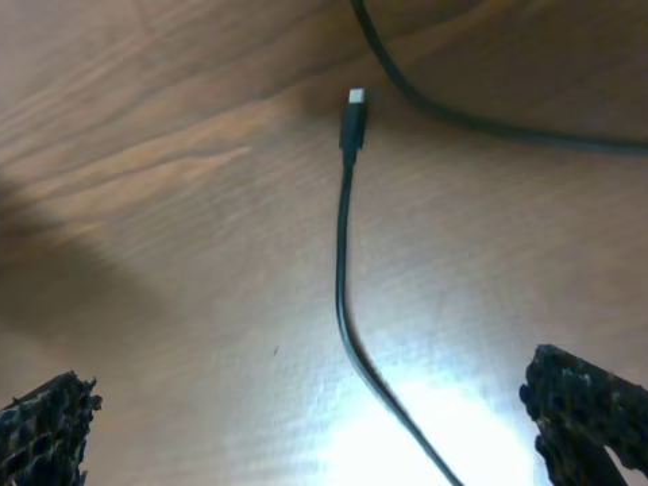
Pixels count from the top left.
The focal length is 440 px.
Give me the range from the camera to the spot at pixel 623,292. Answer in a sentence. It's 198 mm away.
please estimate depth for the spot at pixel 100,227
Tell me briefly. 241 mm or so.
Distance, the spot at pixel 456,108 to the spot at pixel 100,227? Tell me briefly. approx 199 mm
